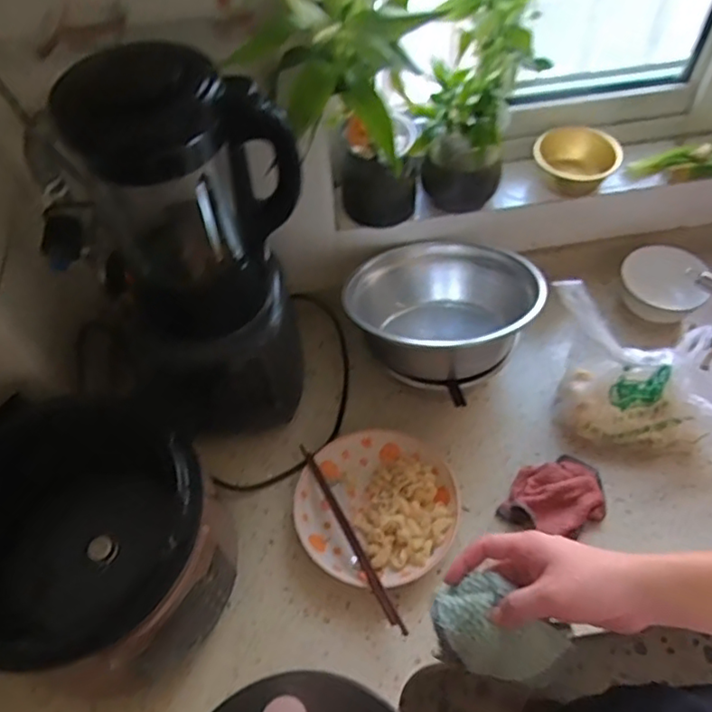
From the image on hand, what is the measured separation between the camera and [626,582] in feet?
1.516

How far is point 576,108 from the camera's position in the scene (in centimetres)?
90.9

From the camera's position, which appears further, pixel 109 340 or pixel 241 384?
pixel 109 340

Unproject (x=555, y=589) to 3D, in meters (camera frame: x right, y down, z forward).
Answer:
(0.152, 0.178, 0.473)

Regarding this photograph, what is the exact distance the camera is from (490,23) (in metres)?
0.712

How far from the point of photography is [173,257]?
0.645 meters

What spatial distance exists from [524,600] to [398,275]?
0.506 m

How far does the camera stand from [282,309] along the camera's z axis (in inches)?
30.13

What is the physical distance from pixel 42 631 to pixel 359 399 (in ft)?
1.499

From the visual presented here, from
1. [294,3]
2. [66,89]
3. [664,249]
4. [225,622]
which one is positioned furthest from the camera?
[664,249]

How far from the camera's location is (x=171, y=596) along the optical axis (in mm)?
572

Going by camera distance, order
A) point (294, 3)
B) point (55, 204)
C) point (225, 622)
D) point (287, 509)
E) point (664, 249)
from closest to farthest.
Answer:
point (294, 3) → point (55, 204) → point (225, 622) → point (287, 509) → point (664, 249)

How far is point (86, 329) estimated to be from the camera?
818mm

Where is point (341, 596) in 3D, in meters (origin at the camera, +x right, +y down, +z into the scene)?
(-0.017, 0.279, 0.720)

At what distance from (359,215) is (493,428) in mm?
356

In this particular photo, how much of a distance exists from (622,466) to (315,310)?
46.4 centimetres

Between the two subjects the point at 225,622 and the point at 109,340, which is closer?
the point at 225,622

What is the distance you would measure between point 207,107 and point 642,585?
20.24 inches

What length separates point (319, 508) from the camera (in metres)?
0.774

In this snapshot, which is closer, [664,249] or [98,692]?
[98,692]

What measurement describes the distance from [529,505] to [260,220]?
45.4 cm

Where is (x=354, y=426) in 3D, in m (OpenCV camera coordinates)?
(-0.002, 0.097, 0.863)

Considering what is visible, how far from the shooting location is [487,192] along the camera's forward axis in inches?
33.27
